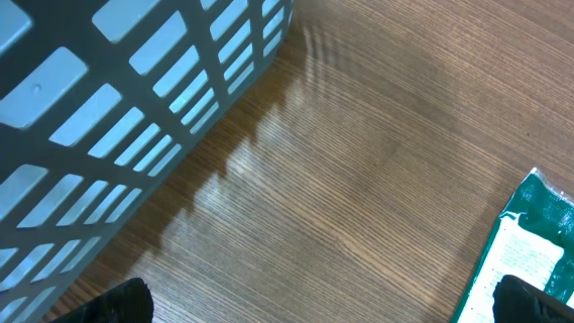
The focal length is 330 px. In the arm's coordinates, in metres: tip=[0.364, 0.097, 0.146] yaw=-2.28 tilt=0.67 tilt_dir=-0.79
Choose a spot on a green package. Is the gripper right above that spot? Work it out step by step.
Green package: at (555, 245)
Where the gripper would land: (308, 267)
Gap right in the picture ≈ 0.194 m
Gap up in the picture ≈ 0.019 m
Picture right, in the arm's axes = (cos(yaw), sin(yaw)) = (cos(-2.28), sin(-2.28)) = (-0.651, -0.759)
Picture up, in the arm's axes = (-sin(yaw), cos(yaw)) = (0.759, -0.651)
Move = gap right × picture right + gap up × picture up = 0.194 × (-0.651, -0.759) + 0.019 × (0.759, -0.651) = (-0.112, -0.160) m
Goal = tip + move = (0.364, 0.097) + (-0.112, -0.160) = (0.252, -0.063) m
Length of the move = √((-0.112)² + (-0.160)²) = 0.195 m
Lined up (within 0.02 m)? 0.195 ≥ 0.02, so no
